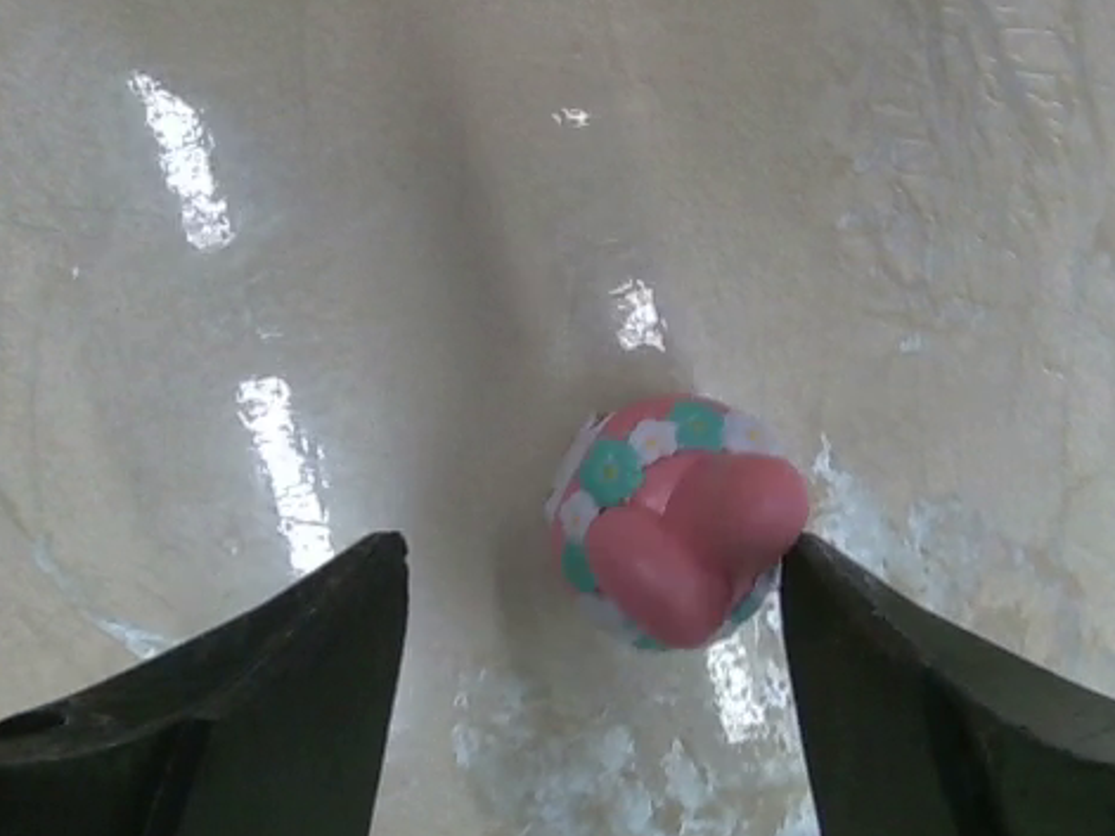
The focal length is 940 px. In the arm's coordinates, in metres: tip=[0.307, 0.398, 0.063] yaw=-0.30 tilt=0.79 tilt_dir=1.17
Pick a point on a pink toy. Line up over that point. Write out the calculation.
Pink toy: at (678, 510)
Spot straight below the gripper: (590, 548)
Gap right in the picture ≈ 0.012 m
Gap up in the picture ≈ 0.007 m
Picture right, in the arm's axes = (cos(yaw), sin(yaw)) = (cos(-0.30), sin(-0.30)) = (0.955, -0.296)
Picture up, in the arm's axes = (-sin(yaw), cos(yaw)) = (0.296, 0.955)
Move = gap right · picture right + gap up · picture up = 0.012 · (0.955, -0.296) + 0.007 · (0.296, 0.955) = (0.014, 0.003) m
New position = tip + move = (0.307, 0.398) + (0.014, 0.003) = (0.321, 0.401) m
Distance to move = √(0.014² + 0.003²) = 0.014 m
Already lined up (within 0.02 m)? 0.014 < 0.02, so yes
